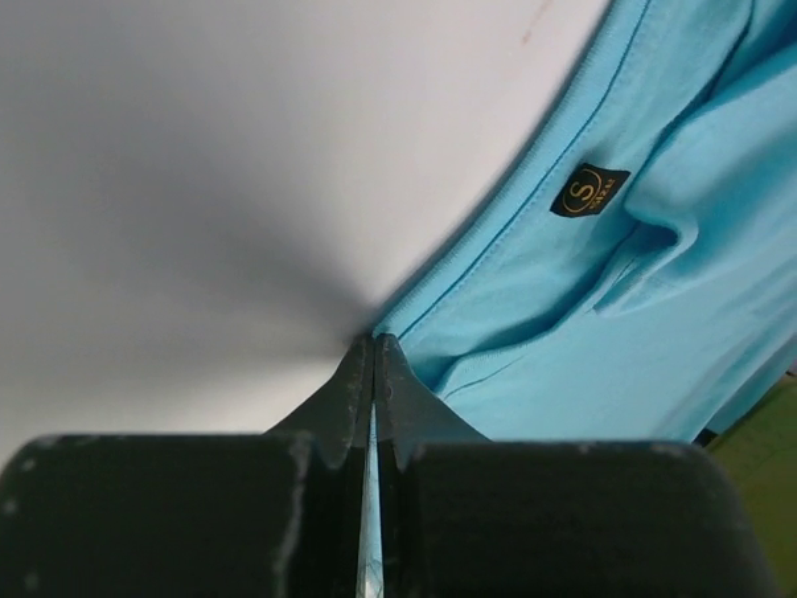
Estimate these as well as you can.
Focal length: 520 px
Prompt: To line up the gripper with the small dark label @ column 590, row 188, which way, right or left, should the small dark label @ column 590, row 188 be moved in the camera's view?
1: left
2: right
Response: 1

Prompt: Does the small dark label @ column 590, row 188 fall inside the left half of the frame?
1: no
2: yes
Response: 1

